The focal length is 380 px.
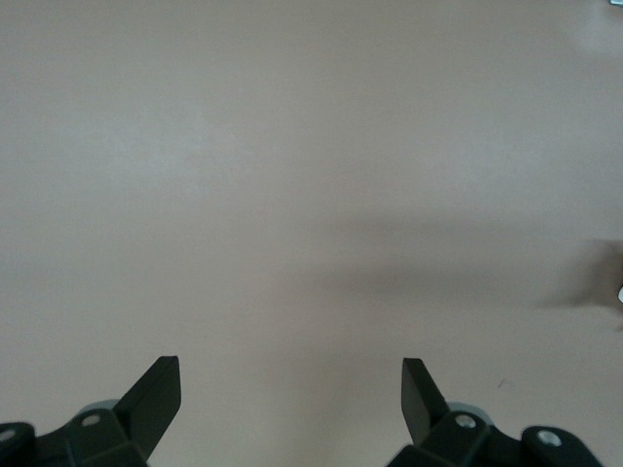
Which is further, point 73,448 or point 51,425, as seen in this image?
point 51,425

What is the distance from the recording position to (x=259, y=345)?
0.633 m

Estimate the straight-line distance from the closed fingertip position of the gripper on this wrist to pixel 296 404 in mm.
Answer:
540

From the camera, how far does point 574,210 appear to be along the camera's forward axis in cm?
63.9

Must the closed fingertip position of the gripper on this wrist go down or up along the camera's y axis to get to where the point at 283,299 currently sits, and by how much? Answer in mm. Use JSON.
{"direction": "down", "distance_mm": 39}

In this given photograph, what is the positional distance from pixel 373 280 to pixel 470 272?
0.555 ft

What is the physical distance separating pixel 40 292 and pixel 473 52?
2.568 ft

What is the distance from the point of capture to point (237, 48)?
563 millimetres

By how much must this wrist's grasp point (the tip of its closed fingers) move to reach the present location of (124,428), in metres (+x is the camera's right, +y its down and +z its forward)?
(-0.047, -0.004, -0.051)

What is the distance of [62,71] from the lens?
21.60 inches

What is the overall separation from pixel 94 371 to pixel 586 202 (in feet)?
2.869

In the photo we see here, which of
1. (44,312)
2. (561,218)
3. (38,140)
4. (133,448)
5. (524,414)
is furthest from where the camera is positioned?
(524,414)

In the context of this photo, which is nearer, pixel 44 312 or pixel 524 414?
pixel 44 312

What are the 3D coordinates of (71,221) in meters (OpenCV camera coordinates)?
(-0.377, -0.025, 0.581)

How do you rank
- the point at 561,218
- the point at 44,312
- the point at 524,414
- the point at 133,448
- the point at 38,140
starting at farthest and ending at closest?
1. the point at 524,414
2. the point at 561,218
3. the point at 44,312
4. the point at 38,140
5. the point at 133,448

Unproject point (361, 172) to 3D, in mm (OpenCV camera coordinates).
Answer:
(75, -104, 604)

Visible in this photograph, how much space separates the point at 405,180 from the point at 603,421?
0.597 meters

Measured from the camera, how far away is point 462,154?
61.1 centimetres

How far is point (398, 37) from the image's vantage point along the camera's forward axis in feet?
1.894

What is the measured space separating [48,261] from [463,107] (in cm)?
70.1

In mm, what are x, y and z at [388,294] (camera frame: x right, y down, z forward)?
(125, 95, 637)

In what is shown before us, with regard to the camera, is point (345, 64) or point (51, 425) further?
point (51, 425)

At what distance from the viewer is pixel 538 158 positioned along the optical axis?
2.039ft

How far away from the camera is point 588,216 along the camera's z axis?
64.3 centimetres

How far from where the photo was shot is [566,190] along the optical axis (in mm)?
633

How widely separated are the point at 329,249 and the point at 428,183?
19.4 cm

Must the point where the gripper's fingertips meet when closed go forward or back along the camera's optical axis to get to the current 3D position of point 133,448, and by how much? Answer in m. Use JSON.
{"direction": "back", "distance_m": 0.075}
